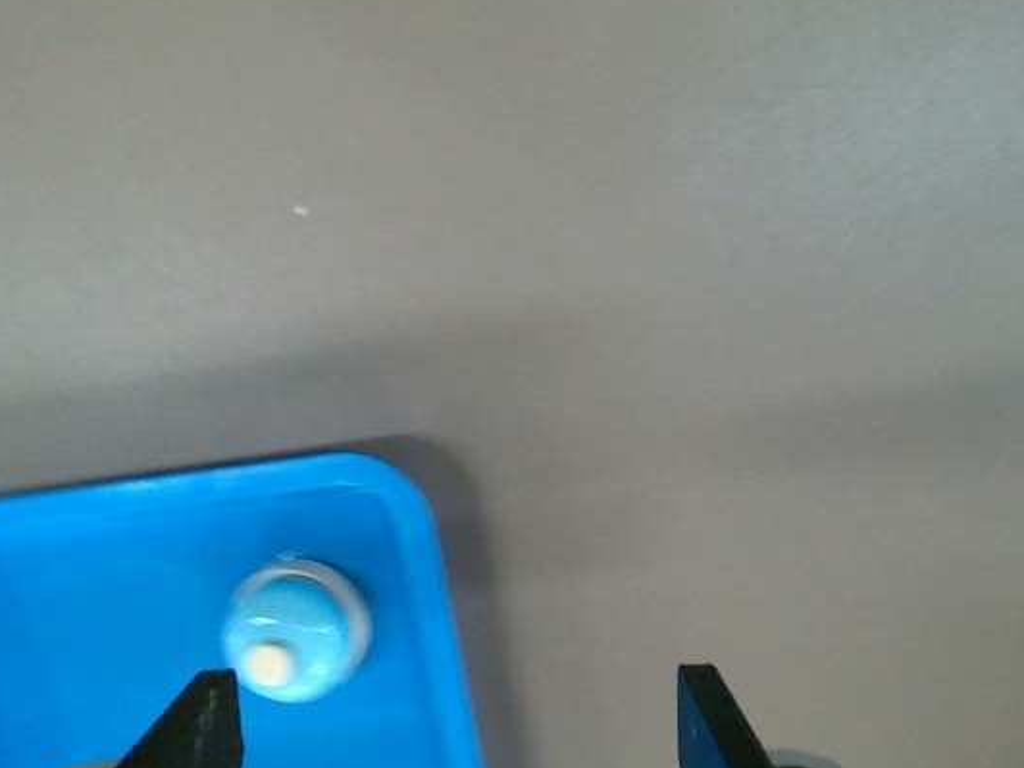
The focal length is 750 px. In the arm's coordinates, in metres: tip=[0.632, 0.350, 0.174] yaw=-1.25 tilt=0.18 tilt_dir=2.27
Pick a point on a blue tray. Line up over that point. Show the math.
Blue tray: pixel (449, 716)
Where the gripper would land: (544, 471)
Error right in the picture ≈ -0.039 m
Error up in the picture ≈ -0.106 m
Picture right, in the arm's axes = (cos(yaw), sin(yaw)) = (cos(-1.25), sin(-1.25)) = (0.315, -0.949)
Picture up, in the arm's axes = (-sin(yaw), cos(yaw)) = (0.949, 0.315)
Move = error right × picture right + error up × picture up = -0.039 × (0.315, -0.949) + (-0.106) × (0.949, 0.315) = (-0.113, 0.004) m
New position = tip + move = (0.632, 0.350) + (-0.113, 0.004) = (0.519, 0.354) m
Distance to move = √((-0.113)² + 0.004²) = 0.113 m
Lined up before moving (within 0.02 m)? 0.113 ≥ 0.02, so no
